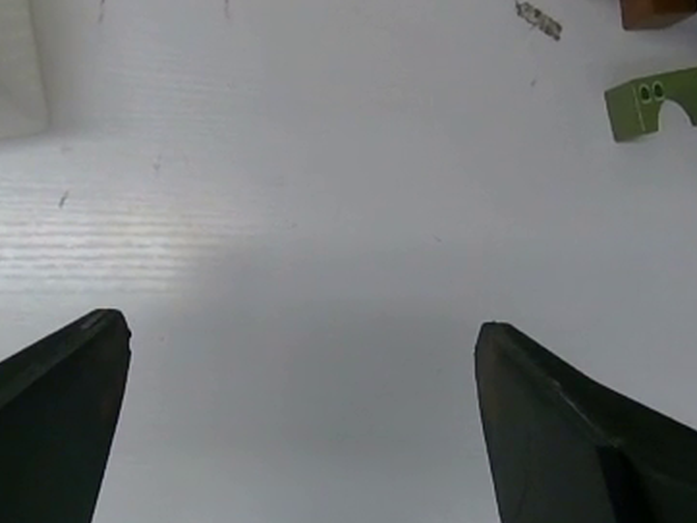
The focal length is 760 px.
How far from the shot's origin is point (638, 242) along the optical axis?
43.7 centimetres

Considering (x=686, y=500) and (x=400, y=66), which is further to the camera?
(x=400, y=66)

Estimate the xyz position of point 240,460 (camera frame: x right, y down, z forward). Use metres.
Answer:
(-0.057, 0.104, 0.397)

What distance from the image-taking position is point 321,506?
404mm

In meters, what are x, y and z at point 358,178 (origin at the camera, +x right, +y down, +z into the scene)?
(0.005, -0.045, 0.409)

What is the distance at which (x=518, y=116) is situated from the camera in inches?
16.76

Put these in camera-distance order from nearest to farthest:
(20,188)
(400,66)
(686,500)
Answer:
(686,500)
(20,188)
(400,66)

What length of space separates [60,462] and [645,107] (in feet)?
1.23

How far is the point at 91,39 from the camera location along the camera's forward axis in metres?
0.39

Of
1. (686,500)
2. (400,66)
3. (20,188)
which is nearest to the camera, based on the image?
(686,500)

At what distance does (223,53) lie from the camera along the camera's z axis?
39.8cm

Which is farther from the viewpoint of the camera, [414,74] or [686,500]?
[414,74]

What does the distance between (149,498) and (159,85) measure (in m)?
0.21

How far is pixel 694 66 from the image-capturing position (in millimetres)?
445

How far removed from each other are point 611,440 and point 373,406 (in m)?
0.33

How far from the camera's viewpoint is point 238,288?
39.8 centimetres

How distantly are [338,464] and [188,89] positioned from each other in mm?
213

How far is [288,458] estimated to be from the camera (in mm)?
402

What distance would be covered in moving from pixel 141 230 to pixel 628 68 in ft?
0.95

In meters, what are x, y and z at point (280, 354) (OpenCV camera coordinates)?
(-0.036, 0.049, 0.401)

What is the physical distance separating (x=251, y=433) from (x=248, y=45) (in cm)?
20.5

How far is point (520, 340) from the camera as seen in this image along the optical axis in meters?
0.13

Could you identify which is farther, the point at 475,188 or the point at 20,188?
the point at 475,188
